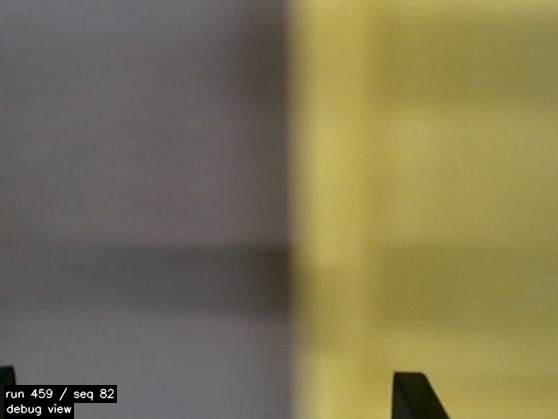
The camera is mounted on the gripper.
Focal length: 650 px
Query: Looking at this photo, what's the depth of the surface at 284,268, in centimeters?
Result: 24.7cm.
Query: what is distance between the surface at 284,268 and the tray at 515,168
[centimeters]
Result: 9.1cm.
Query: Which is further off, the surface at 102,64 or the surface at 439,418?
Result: The surface at 102,64.
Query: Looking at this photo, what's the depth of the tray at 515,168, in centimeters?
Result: 22.6cm.
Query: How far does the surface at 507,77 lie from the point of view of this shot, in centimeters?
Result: 21.3cm.
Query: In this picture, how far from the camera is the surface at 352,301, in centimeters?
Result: 23.9cm.
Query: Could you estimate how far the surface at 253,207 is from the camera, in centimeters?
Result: 23.7cm.
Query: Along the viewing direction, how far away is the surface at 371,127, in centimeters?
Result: 21.9cm.
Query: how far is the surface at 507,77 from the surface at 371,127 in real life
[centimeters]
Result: 4.8cm.
